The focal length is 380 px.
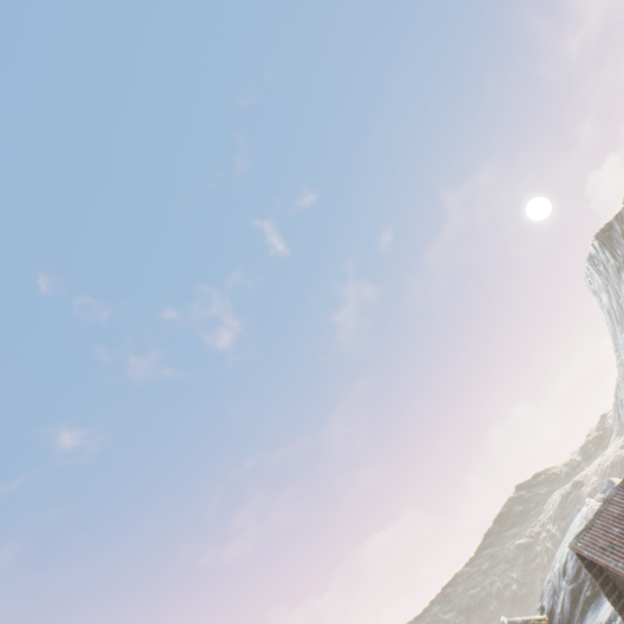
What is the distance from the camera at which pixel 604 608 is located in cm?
2267

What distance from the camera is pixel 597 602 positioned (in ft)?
80.9

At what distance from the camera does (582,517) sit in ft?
102

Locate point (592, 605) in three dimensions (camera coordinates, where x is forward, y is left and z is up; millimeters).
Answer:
(24881, -19196, -19884)

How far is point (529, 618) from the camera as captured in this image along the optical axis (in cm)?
2927

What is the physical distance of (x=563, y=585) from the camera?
28.5 m

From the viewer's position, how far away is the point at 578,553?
15122 mm

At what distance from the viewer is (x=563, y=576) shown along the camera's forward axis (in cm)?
2868

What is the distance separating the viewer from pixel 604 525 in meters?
14.9

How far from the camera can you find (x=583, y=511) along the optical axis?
31432mm
